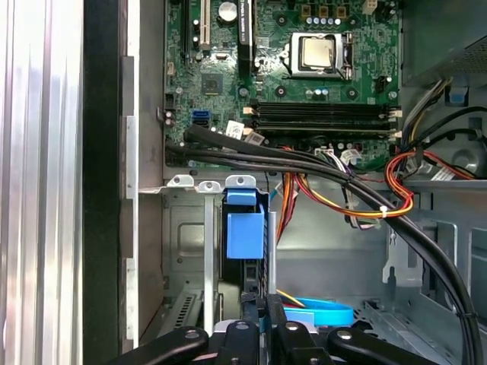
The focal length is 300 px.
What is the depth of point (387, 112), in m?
0.304
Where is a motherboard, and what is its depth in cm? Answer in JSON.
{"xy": [300, 75], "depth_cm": 31.3}
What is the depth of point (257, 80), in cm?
31.6
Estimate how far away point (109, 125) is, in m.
0.155
